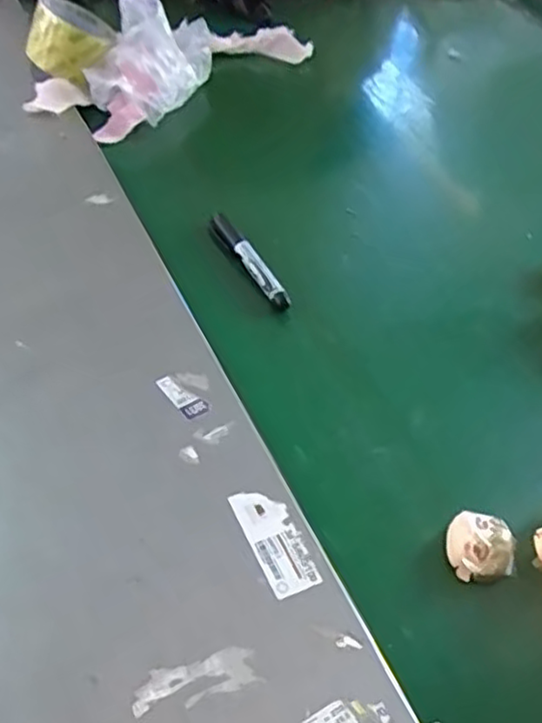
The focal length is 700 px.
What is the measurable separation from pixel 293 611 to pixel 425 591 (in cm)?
10.1

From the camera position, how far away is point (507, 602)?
0.44 meters

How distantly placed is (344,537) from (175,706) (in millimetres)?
161

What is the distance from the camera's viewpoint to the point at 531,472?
0.52m

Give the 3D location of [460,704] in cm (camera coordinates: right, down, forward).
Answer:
(12.2, 22.1, 42.3)

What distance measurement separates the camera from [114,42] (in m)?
0.84

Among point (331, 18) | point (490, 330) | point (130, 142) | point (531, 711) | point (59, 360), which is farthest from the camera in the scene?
point (331, 18)

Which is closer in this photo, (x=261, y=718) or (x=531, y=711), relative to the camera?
(x=261, y=718)

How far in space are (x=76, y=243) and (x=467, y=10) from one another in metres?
0.88

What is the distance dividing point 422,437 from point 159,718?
28.5 cm

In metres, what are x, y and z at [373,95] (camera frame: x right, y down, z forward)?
(0.205, -0.520, 1.421)

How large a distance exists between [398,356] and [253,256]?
0.522 feet

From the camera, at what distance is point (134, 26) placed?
2.729ft

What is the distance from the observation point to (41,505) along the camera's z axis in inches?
17.49

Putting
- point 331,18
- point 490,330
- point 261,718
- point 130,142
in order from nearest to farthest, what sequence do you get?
point 261,718
point 490,330
point 130,142
point 331,18

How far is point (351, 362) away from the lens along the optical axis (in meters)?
0.59

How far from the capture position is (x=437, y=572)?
0.45 metres

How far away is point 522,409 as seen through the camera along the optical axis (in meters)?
0.57

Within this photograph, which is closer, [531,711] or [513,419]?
[531,711]

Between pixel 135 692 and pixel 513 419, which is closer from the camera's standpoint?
pixel 135 692

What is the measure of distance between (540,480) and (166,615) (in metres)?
0.29

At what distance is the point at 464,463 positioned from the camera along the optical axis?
1.713 feet

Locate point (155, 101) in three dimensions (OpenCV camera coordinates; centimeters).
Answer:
(-12.2, -27.6, 79.2)
